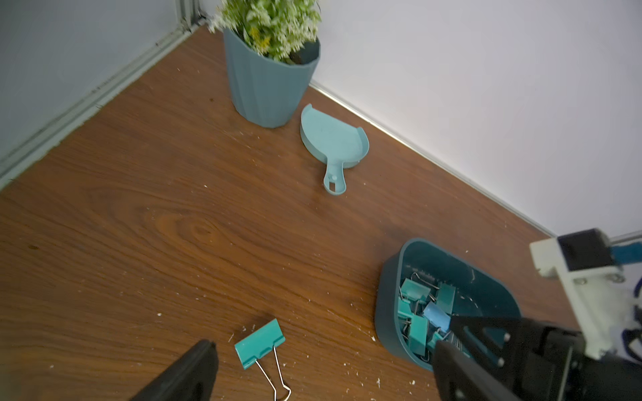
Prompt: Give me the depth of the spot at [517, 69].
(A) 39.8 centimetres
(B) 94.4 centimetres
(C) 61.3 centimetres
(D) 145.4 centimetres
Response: (A) 39.8 centimetres

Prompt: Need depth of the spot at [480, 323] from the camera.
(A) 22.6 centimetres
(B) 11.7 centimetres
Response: (A) 22.6 centimetres

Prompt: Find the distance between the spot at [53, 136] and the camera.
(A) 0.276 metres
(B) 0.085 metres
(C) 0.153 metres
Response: (A) 0.276 metres

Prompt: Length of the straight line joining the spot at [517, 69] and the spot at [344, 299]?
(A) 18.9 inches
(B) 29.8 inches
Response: (A) 18.9 inches

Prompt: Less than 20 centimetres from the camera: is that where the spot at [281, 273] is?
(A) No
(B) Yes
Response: (A) No

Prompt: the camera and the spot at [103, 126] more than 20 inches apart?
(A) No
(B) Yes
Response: (A) No

